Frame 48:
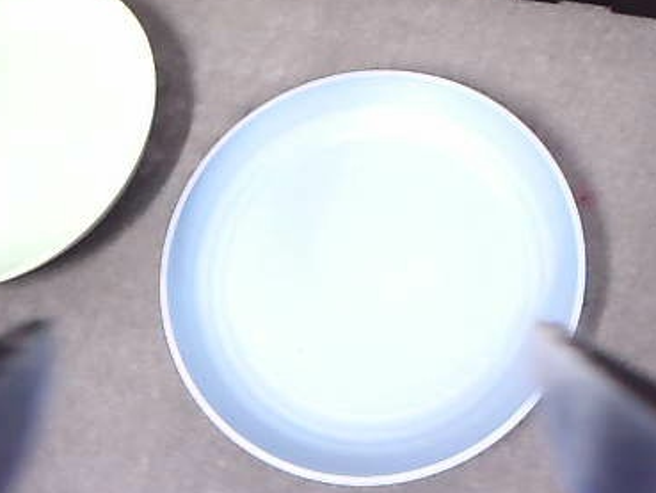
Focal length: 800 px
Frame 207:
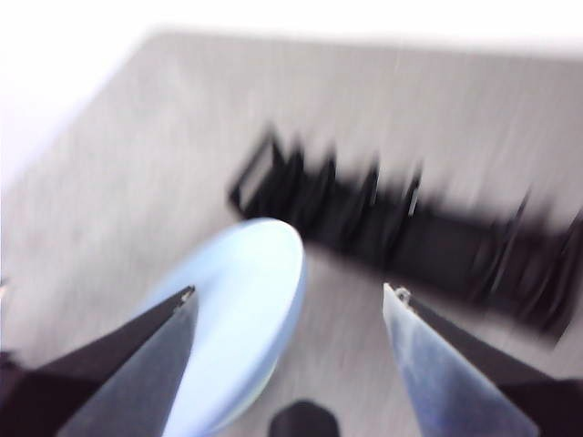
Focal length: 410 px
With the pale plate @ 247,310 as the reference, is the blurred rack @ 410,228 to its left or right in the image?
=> right
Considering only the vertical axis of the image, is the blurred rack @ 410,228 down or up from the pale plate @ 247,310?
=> up
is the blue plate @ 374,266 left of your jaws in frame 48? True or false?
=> false
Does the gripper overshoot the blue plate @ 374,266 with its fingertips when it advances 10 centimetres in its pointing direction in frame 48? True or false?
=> false
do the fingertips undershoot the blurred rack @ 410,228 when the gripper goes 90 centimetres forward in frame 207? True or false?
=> false
